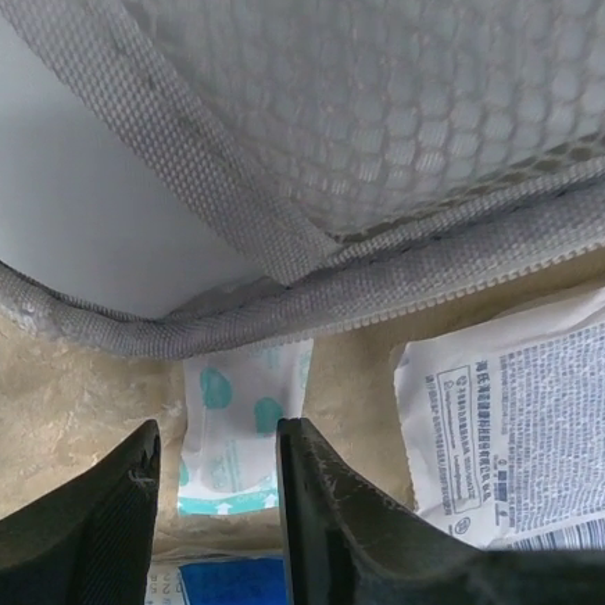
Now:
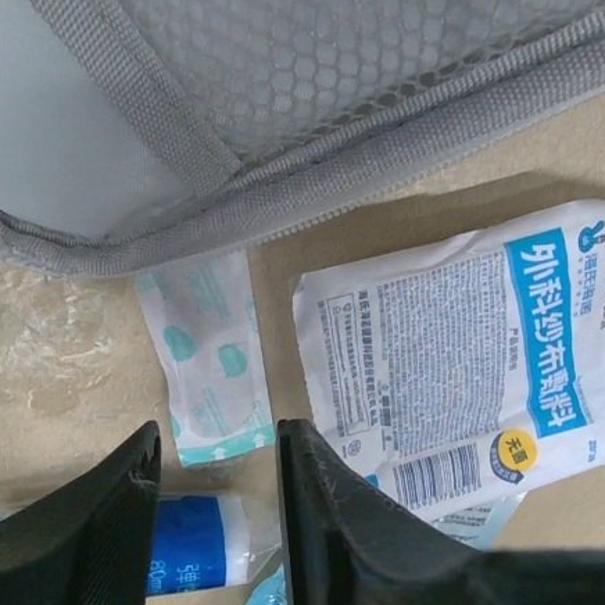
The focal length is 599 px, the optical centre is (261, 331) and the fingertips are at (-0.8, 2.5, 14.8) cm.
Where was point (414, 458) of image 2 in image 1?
[533, 534]
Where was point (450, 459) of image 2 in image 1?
[577, 535]
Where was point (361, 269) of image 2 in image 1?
[479, 336]
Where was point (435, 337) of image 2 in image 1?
[568, 409]
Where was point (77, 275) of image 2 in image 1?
[135, 356]
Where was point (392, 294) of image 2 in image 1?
[518, 364]
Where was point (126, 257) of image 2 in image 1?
[193, 336]
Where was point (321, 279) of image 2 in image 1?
[429, 350]
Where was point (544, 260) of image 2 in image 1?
out of view
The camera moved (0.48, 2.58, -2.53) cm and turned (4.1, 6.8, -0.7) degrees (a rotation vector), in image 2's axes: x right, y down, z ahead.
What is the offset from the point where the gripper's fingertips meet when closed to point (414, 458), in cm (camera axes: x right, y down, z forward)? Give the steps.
In image 1: (533, 534)
Lens distortion: small
Without the rotation = (533, 534) rotated by (-4.1, -6.8, 0.7) degrees = (455, 575)
Shift in y = 575 − 458 = 117 px
Pixels from centre = 575 − 331 = 244 px
Depth = (focal length × move down − pixels from centre × move ahead) ÷ shift = (599 × 2.58 − 244 × (-2.53)) ÷ 117 = (1545.42 − (-617.32)) ÷ 117 = 2162.74 ÷ 117 = 18.5 cm
Right of the camera = (x − centre x) × depth ÷ focal length = (414 − 261) × 18.5 ÷ 599 = 4.7 cm
Down from the camera = (y − centre y) × depth ÷ focal length = (458 − 331) × 18.5 ÷ 599 = 3.9 cm
From the fingertips = (right, down, depth) − fingertips = (4.7, 3.9, 18.5) − (-0.8, 2.5, 14.8) = (5.5, 1.4, 3.7) cm
Between the fingers? no
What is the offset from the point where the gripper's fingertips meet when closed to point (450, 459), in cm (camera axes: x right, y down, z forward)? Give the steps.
In image 1: (577, 535)
Lens distortion: small
Without the rotation = (577, 535) rotated by (-4.1, -6.8, 0.7) degrees = (495, 575)
Shift in y = 575 − 459 = 116 px
Pixels from centre = 575 − 331 = 244 px
Depth = (focal length × move down − pixels from centre × move ahead) ÷ shift = (599 × 2.58 − 244 × (-2.53)) ÷ 116 = (1545.42 − (-617.32)) ÷ 116 = 2162.74 ÷ 116 = 18.6 cm
Right of the camera = (x − centre x) × depth ÷ focal length = (450 − 261) × 18.6 ÷ 599 = 5.9 cm
Down from the camera = (y − centre y) × depth ÷ focal length = (459 − 331) × 18.6 ÷ 599 = 4.0 cm
From the fingertips = (right, down, depth) − fingertips = (5.9, 4.0, 18.6) − (-0.8, 2.5, 14.8) = (6.7, 1.5, 3.8) cm
Between the fingers? no
